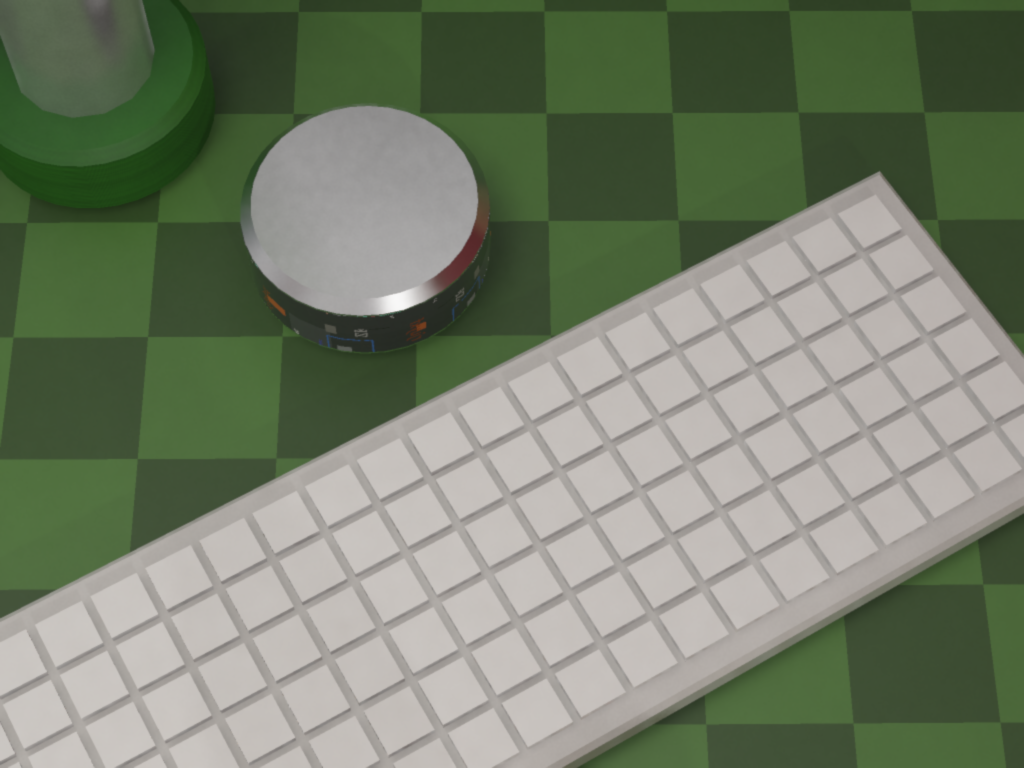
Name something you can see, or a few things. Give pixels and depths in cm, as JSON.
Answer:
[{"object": "keyboard", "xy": [559, 528], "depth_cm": 63.6}]

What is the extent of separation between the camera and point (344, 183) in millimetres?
673

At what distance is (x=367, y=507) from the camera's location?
25.20 inches

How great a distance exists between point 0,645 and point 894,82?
1.241 feet

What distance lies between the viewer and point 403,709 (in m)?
0.608

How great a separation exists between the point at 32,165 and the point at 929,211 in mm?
317

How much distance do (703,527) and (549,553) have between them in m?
0.050

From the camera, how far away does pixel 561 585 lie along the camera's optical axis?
2.067 feet

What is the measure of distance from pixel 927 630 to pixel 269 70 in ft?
1.030

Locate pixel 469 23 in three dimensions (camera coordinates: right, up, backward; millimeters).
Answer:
(-16, 136, -748)

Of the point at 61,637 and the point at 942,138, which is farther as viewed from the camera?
the point at 942,138

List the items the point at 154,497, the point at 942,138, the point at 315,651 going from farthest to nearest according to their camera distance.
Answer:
the point at 942,138 > the point at 154,497 > the point at 315,651

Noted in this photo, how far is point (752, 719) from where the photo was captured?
625mm

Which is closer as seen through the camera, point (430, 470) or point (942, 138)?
point (430, 470)

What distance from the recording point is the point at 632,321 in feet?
2.199

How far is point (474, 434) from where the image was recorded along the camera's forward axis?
651 millimetres

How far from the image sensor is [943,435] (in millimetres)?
652

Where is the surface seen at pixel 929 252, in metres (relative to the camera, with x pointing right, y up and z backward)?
(0.145, 0.046, -0.687)
